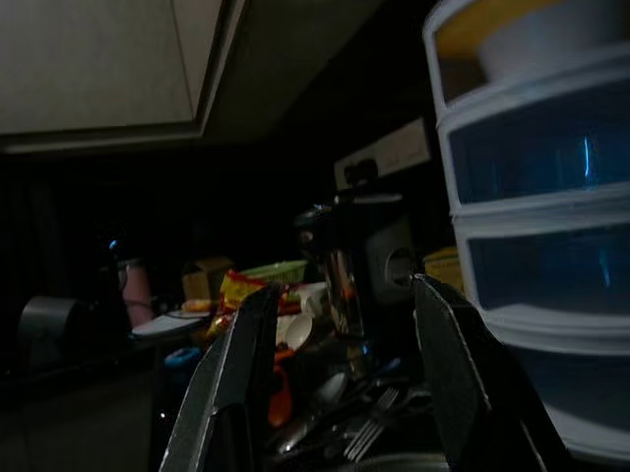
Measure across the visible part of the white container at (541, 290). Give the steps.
Physical span ~ 12.4 cm
Opposite edges: (541, 206), (541, 349)
Apparent span = 349 - 206 = 143 px
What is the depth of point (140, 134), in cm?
112.6
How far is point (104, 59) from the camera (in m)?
1.037
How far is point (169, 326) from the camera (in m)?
1.096
